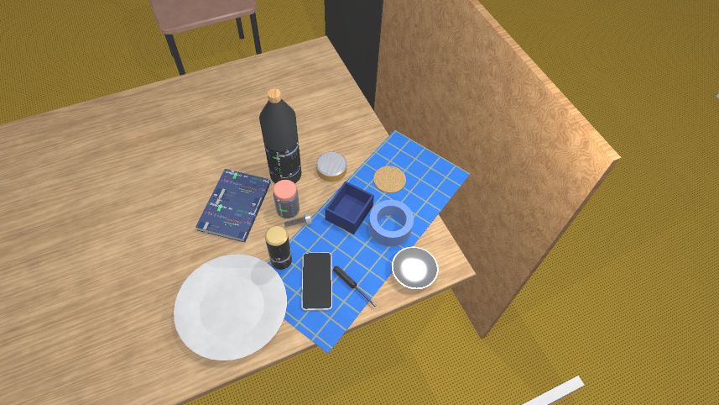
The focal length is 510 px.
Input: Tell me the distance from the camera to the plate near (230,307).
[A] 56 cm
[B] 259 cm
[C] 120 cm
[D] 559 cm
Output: C
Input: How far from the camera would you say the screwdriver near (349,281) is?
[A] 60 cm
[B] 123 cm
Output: B
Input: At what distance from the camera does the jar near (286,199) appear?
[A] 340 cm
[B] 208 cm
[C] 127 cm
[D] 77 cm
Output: C
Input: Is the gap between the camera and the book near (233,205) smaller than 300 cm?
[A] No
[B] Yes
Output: B
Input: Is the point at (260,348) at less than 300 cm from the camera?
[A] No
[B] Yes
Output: B
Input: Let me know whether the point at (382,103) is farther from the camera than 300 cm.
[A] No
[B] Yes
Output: A
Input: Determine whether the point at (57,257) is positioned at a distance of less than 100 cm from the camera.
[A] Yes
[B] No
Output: B
